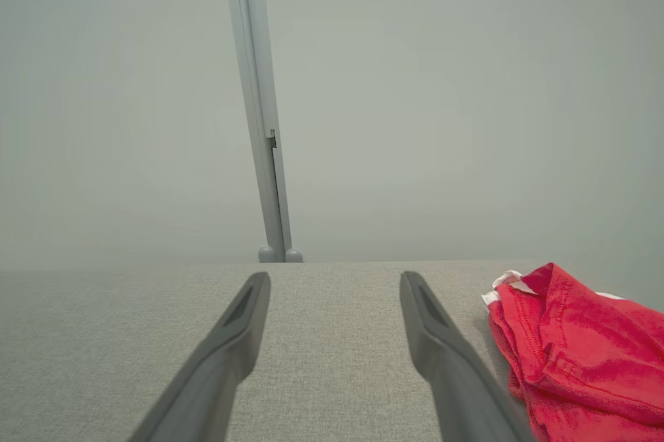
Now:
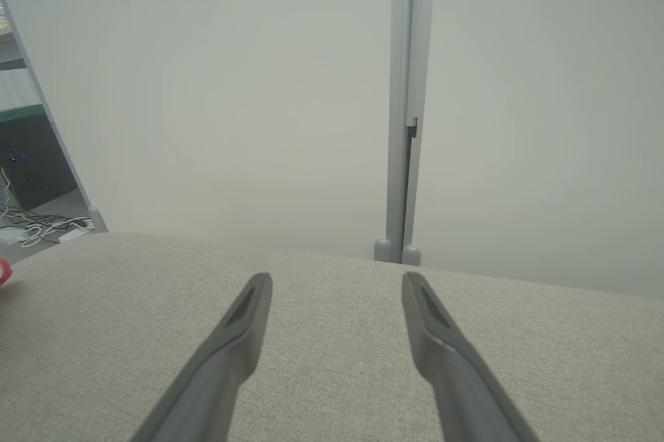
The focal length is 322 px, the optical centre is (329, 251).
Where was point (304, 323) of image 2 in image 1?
[154, 328]
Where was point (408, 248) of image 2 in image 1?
[290, 252]
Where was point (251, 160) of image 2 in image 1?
[114, 183]
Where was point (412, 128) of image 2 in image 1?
[272, 139]
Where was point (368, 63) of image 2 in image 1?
[221, 80]
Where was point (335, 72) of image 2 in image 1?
[190, 89]
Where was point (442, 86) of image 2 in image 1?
[291, 100]
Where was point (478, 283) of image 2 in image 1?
[330, 267]
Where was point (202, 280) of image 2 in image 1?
[44, 307]
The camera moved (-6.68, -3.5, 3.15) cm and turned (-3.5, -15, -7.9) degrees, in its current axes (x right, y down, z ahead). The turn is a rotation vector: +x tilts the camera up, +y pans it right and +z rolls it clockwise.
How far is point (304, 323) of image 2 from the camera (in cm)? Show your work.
Match in image 1: (154, 328)
Lens distortion: small
Without the rotation = (154, 328) rotated by (3.5, 15, 7.9) degrees = (246, 284)
Parallax in x = 246 - 304 = -58 px
Pixels from centre = 246 - 329 = -83 px
Depth = (focal length · move right - pixels from centre · move ahead) / parallax = (322 · (-6.68) - (-83) · 3.15) / (-58) = (-2150.96 - (-261.45)) / (-58) = -1889.51 / (-58) = 32.6 cm
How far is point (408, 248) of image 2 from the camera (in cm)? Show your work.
Match in image 1: (290, 252)
Lens distortion: small
Without the rotation = (290, 252) rotated by (3.5, 15, 7.9) degrees = (376, 233)
Parallax in x = 376 - 408 = -32 px
Pixels from centre = 376 - 329 = 47 px
Depth = (focal length · move right - pixels from centre · move ahead) / parallax = (322 · (-6.68) - 47 · 3.15) / (-32) = (-2150.96 - 148.05) / (-32) = -2299.01 / (-32) = 71.8 cm
